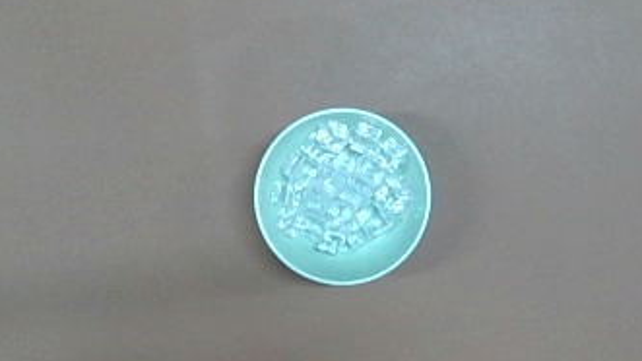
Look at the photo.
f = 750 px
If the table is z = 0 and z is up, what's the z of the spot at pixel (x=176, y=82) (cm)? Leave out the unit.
0.0
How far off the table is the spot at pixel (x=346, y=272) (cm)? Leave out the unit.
3.5
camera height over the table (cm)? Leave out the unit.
62.5
